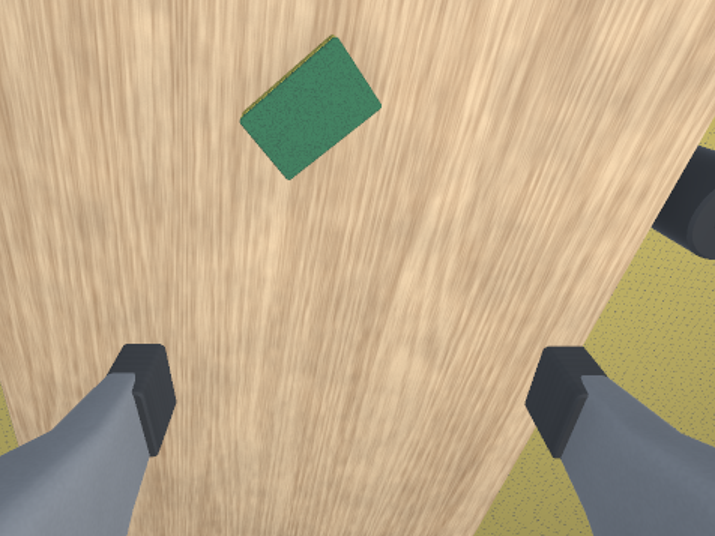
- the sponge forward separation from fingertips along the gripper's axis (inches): 11
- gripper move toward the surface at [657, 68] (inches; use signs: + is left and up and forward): [-10, 2, 13]
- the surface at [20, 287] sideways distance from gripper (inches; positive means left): 12
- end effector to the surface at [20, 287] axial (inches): 11
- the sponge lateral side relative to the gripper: left
